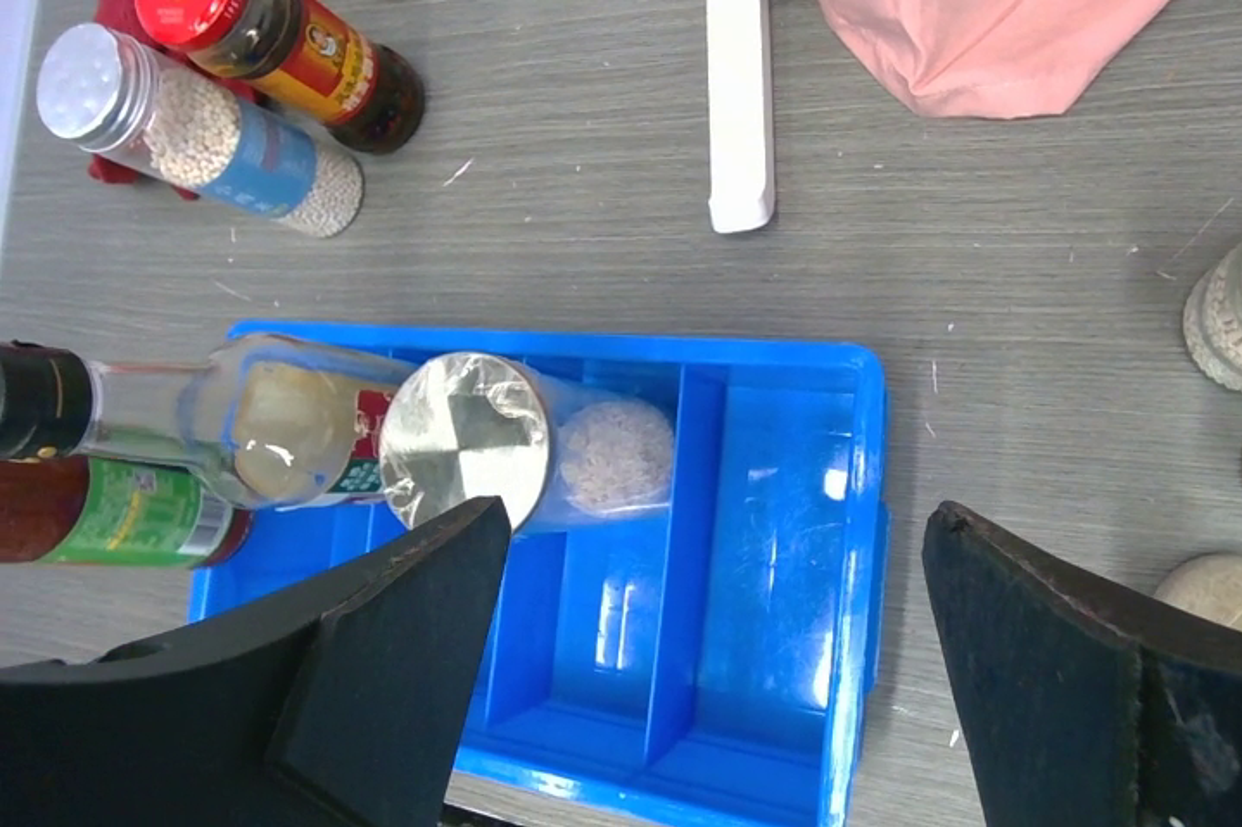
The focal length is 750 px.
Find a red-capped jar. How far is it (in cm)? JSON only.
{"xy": [277, 44], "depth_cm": 37.6}
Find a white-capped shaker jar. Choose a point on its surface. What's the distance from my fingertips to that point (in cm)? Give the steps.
Where the fingertips would meet: at (708, 514), depth ≈ 14.9 cm
White-capped shaker jar: at (130, 104), depth ≈ 34.8 cm
Forward = object depth - fingertip depth = 34.8 - 14.9 = 19.9 cm
Right of the fingertips ≈ -27.6 cm
Down from the fingertips ≈ -16.9 cm
Total distance = √(forward² + right² + down²) = √(19.9² + (-27.6)² + (-16.9)²) = 38.0 cm
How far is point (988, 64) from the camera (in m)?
0.349
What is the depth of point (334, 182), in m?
0.460
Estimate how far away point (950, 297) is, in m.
0.365
